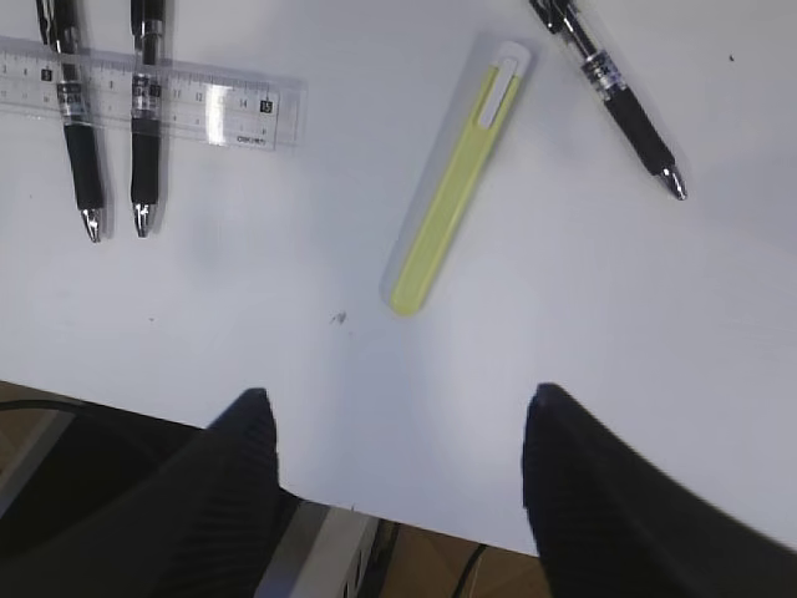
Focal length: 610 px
* **required fingertip move to reach the pen located at (651, 152):** 11 cm to the right, 1 cm up, 16 cm forward
